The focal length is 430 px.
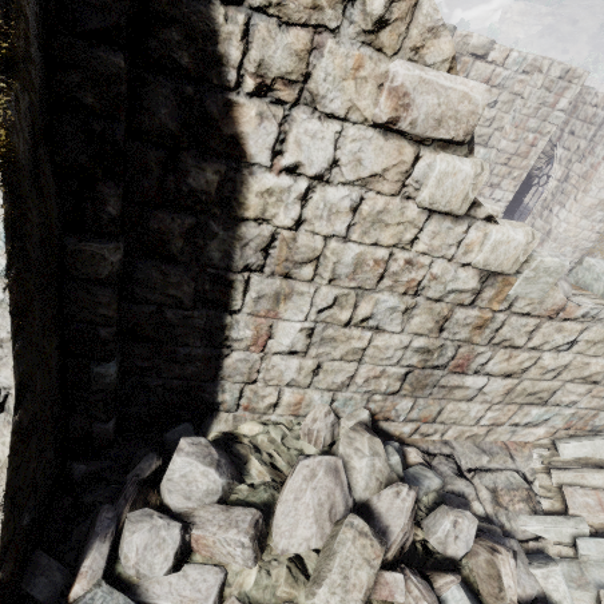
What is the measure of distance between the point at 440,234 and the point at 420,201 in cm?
41

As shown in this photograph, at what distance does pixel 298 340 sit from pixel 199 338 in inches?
35.7

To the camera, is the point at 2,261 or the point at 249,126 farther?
the point at 249,126

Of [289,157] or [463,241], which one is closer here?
[289,157]

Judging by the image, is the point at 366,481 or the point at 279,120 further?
the point at 366,481

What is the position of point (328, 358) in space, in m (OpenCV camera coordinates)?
(0.23, 0.56, 4.18)

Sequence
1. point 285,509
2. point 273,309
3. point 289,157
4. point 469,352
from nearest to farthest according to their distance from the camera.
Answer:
1. point 289,157
2. point 285,509
3. point 273,309
4. point 469,352

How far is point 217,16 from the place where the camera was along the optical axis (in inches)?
94.8

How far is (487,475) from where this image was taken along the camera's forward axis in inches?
206

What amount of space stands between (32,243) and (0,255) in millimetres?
312

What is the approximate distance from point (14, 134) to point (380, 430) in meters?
4.59

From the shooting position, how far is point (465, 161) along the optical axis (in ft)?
10.7

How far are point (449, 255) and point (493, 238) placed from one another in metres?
0.35

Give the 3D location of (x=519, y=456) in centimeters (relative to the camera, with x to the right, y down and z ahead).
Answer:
(268, 195, 563)

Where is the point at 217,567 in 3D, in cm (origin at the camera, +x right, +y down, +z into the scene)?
(-60, 185, 286)

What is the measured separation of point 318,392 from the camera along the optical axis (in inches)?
175

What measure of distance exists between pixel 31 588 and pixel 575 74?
15.3 meters

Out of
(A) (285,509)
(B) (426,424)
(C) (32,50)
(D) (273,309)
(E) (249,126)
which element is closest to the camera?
(C) (32,50)

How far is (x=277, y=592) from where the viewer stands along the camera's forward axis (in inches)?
111

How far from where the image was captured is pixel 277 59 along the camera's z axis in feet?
8.56

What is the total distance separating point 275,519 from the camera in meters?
3.20

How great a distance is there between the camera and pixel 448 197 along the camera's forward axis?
3358 mm

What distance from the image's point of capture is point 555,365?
4998 millimetres
